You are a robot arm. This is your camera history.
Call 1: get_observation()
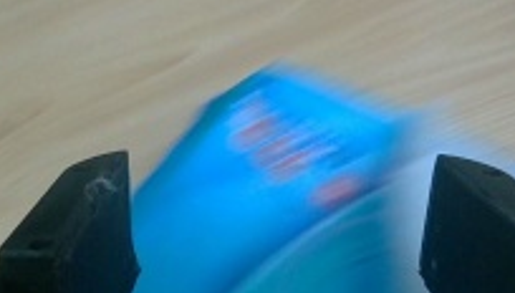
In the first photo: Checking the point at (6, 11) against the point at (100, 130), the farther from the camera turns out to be the point at (6, 11).
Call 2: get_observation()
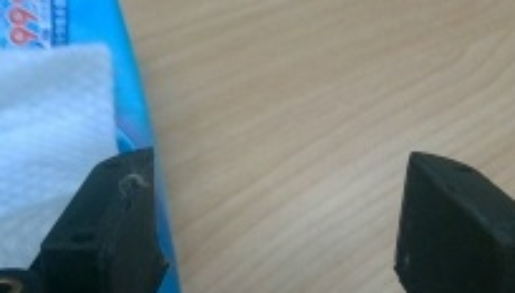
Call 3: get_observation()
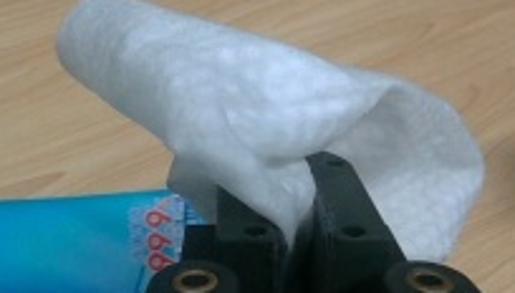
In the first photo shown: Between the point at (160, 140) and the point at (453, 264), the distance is 16 centimeters.
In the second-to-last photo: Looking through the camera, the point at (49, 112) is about 14 centimeters away.
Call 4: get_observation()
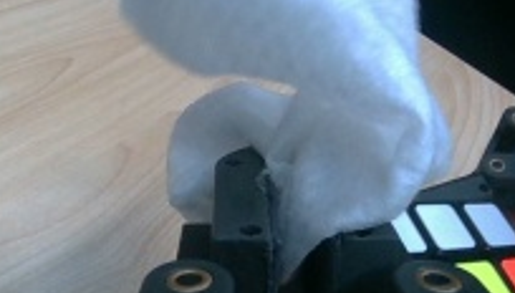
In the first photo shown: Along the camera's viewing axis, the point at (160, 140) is 24 centimeters out.
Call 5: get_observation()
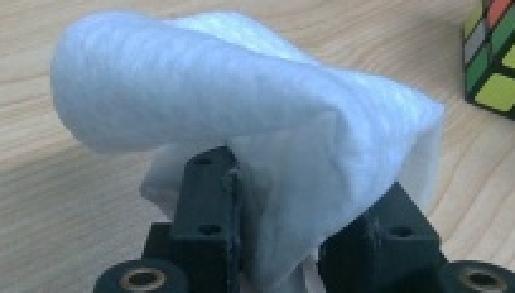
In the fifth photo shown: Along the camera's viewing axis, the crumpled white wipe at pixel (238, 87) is 9 centimeters out.
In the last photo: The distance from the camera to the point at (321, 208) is 8 centimeters.
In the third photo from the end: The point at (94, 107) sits 30 centimeters from the camera.
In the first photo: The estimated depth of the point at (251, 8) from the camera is 28 centimeters.
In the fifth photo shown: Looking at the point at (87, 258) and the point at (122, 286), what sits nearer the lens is the point at (122, 286).
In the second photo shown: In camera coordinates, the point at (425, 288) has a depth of 9 centimeters.
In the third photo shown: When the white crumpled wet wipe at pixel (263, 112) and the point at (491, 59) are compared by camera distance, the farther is the point at (491, 59).
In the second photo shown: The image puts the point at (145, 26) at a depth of 27 centimeters.
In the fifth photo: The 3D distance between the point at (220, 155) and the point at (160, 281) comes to 3 centimeters.
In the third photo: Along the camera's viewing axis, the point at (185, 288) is 7 centimeters out.
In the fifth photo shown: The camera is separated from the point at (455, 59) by 24 centimeters.
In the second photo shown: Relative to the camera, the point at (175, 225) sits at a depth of 20 centimeters.
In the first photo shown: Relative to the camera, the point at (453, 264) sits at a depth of 9 centimeters.
